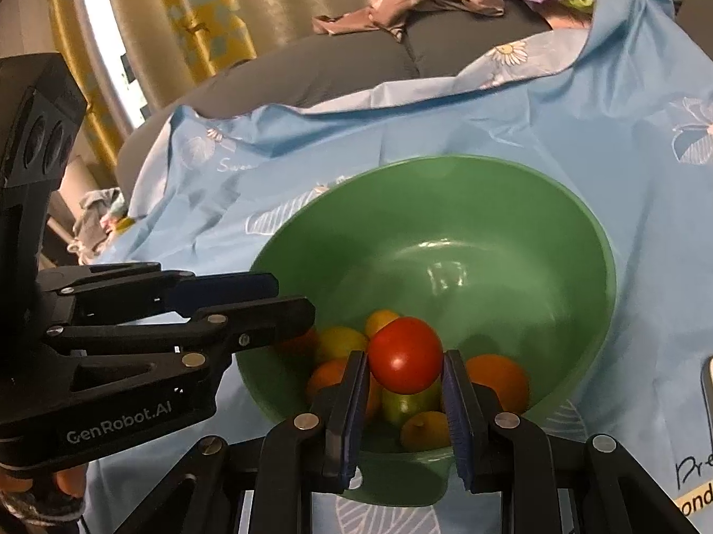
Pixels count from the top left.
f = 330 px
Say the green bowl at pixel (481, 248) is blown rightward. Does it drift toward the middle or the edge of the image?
the edge
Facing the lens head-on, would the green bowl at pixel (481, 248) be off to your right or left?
left
